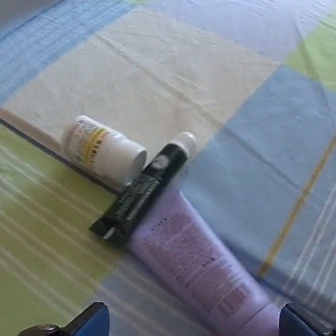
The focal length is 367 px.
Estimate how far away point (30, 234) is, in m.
0.199
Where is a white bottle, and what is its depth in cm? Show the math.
Position in the image: (104, 150)
Edge pixels: (89, 174), (116, 130)
Size in pixels = sqrt((116 - 89)^2 + (174 - 130)^2) = 52 px
Physical size: about 3.0 cm
Distance from the camera = focal length * physical size / size in pixels = 367 * 3.0 / 52 = 21.2 cm
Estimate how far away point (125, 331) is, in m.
0.181
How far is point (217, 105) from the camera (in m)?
0.253
